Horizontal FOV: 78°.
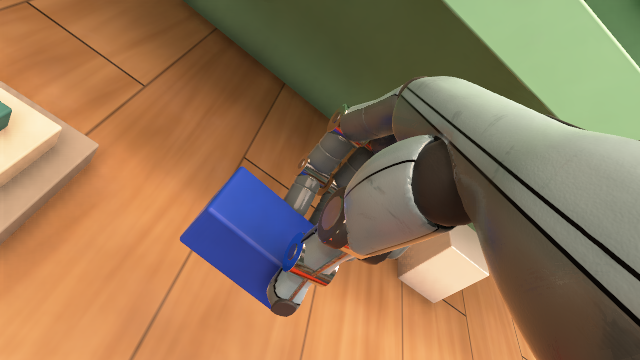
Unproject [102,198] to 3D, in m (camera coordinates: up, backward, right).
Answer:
(-0.015, -0.321, -0.176)

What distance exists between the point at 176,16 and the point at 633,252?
59.4cm

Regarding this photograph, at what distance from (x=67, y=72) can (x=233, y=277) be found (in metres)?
0.303

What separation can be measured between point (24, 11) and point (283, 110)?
1.020 ft

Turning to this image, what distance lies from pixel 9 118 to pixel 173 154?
0.155 meters

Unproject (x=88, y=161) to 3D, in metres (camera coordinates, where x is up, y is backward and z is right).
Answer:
(0.015, -0.323, -0.189)

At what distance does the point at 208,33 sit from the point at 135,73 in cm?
17.6

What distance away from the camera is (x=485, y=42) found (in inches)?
9.37

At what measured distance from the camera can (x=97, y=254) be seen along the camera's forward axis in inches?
11.54

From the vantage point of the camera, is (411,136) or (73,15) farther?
(73,15)

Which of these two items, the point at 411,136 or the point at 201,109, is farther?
the point at 201,109

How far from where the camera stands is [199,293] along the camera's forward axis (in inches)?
12.89

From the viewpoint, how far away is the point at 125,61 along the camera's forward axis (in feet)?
1.409

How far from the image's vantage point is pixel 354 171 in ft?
0.724

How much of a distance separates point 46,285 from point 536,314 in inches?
11.63

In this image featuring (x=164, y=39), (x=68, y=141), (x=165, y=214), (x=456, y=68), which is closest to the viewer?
(x=68, y=141)

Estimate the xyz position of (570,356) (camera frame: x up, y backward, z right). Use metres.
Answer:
(-0.026, -0.059, 0.037)

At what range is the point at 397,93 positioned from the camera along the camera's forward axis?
0.159 m

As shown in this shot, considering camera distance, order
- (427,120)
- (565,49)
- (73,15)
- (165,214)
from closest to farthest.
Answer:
(427,120)
(565,49)
(165,214)
(73,15)

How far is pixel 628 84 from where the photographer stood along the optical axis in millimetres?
239

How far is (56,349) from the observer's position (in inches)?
9.63

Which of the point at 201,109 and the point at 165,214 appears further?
the point at 201,109

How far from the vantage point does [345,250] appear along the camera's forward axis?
0.470ft
